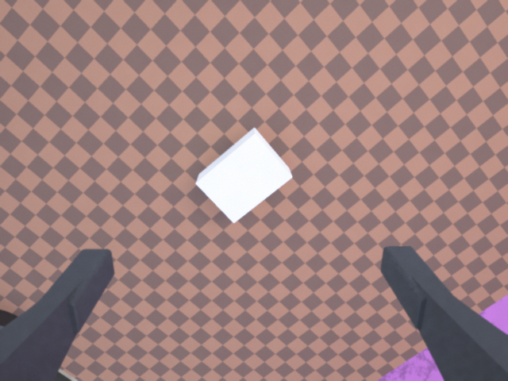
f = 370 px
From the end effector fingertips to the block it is 16.4 cm.
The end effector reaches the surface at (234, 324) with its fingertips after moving 1.4 cm left, 18.2 cm down and 18.8 cm forward.
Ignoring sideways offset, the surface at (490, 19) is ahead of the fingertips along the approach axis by 18.5 cm.
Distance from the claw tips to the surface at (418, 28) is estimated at 24.0 cm.
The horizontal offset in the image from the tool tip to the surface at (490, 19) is 17.9 cm right.
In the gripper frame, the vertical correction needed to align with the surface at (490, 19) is 9.2 cm up.
